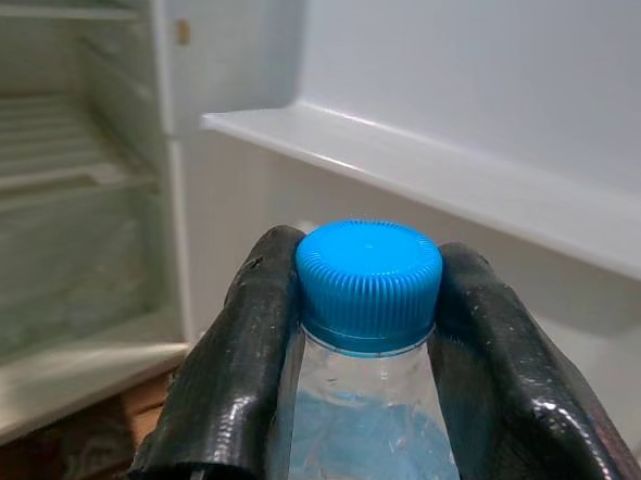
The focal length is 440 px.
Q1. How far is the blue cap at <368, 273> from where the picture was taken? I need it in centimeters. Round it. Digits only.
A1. 8

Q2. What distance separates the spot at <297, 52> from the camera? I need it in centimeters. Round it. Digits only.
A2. 31

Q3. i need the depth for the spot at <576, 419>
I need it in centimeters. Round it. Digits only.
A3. 6

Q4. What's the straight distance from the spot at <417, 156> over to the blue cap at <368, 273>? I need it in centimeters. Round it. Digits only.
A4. 20

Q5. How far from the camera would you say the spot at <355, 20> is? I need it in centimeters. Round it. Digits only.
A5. 28

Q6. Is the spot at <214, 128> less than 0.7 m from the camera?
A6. Yep

